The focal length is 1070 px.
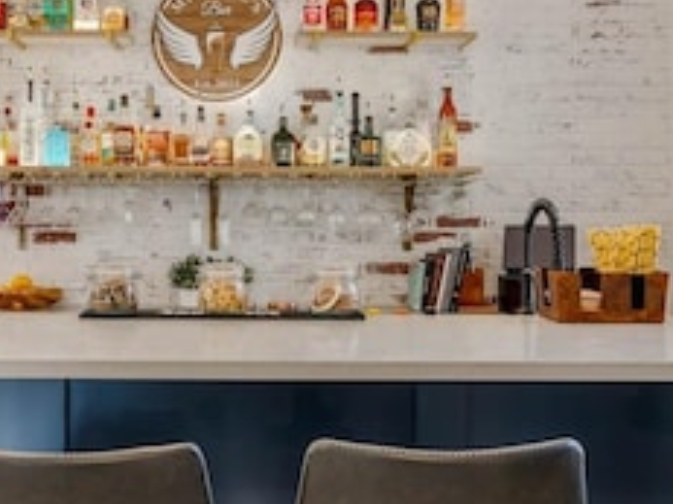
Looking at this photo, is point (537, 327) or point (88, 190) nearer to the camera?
point (537, 327)

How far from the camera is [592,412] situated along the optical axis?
2131mm

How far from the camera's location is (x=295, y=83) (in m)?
4.48

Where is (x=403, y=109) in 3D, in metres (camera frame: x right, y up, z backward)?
(0.27, 0.60, -4.54)

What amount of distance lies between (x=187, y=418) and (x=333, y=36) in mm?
2545

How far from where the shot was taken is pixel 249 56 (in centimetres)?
443

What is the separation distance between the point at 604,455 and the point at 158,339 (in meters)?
0.89

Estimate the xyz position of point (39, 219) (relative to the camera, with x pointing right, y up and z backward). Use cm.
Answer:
(-125, 14, -442)

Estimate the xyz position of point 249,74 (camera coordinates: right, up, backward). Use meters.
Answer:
(-0.37, 0.74, -4.44)

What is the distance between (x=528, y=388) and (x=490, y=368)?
0.34 m

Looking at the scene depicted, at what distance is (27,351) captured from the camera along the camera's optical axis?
6.08ft

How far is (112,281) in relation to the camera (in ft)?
14.2

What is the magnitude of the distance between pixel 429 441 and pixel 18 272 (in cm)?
282

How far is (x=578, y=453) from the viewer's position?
65.4 inches

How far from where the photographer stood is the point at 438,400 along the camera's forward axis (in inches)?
81.0

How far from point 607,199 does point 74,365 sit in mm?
3307

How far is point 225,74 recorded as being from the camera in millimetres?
4431

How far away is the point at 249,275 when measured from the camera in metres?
4.50

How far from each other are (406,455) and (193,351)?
0.46 meters
